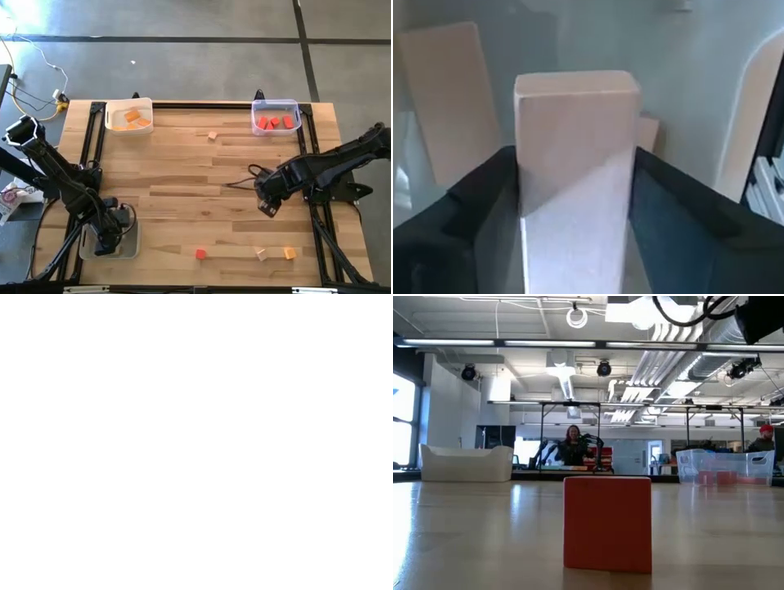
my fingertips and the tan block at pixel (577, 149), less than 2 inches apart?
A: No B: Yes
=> B
